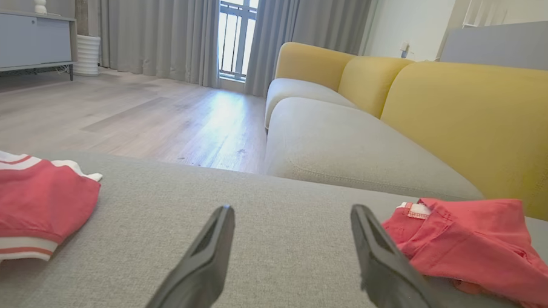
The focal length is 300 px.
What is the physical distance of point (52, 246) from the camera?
238 millimetres

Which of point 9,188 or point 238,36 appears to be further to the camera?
point 238,36

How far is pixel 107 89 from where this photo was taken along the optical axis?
8.562 ft

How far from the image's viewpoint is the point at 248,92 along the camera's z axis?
3809 millimetres

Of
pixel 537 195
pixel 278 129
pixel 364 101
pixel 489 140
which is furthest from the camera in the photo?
pixel 364 101

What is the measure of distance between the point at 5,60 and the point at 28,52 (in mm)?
215

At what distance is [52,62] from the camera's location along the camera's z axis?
7.924 ft

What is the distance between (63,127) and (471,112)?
6.144ft

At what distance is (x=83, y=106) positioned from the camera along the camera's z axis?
203.9 cm

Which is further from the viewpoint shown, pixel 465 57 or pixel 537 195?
pixel 465 57

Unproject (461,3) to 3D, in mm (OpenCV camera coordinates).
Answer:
(1077, -864, 1715)

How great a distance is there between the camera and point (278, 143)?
92.1 centimetres

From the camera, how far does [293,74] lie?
288.4 cm

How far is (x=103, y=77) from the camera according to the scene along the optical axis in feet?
10.204

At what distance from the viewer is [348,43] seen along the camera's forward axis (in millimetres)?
3640

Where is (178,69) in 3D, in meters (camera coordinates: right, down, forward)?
(-1.134, -0.993, 3.729)

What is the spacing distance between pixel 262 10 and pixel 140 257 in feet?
12.189

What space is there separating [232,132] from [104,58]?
248.8 cm

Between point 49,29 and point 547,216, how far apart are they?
3.056 metres

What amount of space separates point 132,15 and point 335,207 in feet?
12.856

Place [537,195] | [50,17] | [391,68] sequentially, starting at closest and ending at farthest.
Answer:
[537,195] < [391,68] < [50,17]

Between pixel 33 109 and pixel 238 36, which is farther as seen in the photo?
pixel 238 36

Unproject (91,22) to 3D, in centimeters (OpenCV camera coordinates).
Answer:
(-182.1, -130.9, 317.5)
